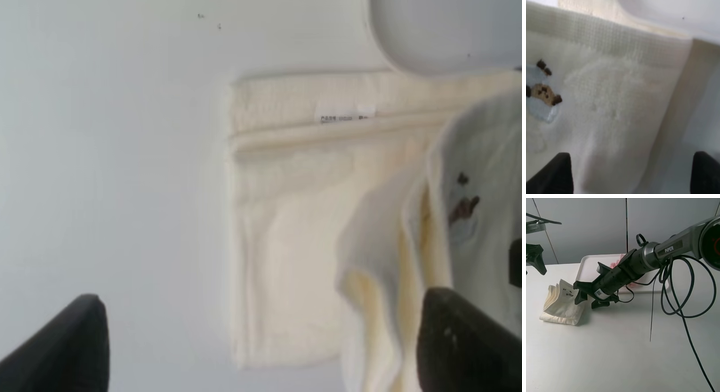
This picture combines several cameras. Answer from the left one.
Straight-line range from the fingertips to the towel seen at (300, 233): 13.5 cm.
